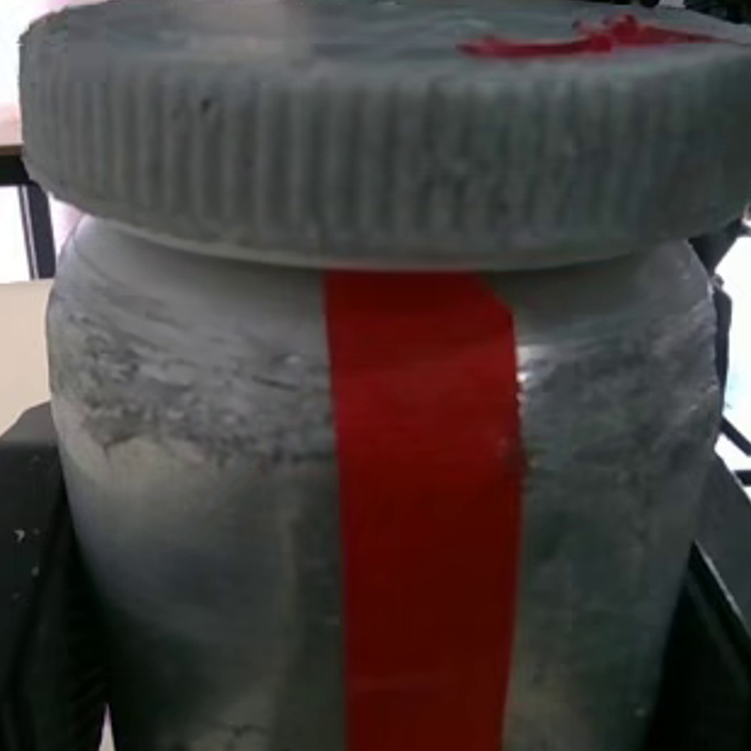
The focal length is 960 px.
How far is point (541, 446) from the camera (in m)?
0.056
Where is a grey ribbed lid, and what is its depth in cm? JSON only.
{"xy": [604, 173], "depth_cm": 5.4}
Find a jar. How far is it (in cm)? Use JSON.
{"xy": [383, 316], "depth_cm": 5.5}
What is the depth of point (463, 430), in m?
0.055
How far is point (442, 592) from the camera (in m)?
0.057
